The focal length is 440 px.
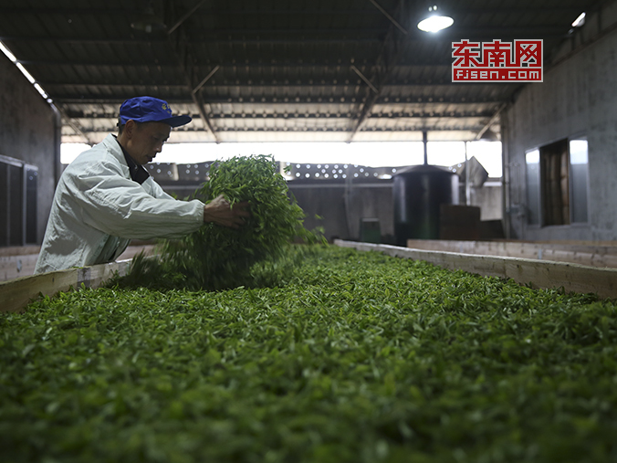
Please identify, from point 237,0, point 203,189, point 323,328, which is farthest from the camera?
point 237,0

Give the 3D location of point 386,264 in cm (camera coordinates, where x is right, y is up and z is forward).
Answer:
(67, -28, 379)

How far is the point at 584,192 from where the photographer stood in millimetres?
8832

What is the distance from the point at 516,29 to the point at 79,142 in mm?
12775

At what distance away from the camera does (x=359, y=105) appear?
40.2 ft

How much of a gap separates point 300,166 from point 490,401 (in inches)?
523

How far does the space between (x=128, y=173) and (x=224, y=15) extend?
7735mm

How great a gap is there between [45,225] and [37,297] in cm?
1095

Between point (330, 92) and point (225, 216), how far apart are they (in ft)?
33.4

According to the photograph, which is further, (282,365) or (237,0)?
(237,0)

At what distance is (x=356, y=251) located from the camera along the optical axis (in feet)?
17.6

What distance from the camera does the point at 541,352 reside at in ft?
4.02

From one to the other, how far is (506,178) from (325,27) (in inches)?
248

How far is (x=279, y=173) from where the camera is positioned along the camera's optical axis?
2.73m

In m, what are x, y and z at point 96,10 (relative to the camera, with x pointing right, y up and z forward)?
(-4.18, 4.34, 8.42)

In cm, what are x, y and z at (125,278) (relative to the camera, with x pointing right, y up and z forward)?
(-109, -28, 255)

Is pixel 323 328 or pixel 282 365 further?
pixel 323 328

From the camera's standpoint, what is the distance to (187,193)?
43.8 feet

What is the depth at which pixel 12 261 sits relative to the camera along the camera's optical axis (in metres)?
4.67

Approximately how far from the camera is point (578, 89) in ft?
29.3

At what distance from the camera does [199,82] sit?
10856mm

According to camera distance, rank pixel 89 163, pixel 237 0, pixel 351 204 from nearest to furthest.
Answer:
pixel 89 163, pixel 237 0, pixel 351 204

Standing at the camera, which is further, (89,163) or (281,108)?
(281,108)
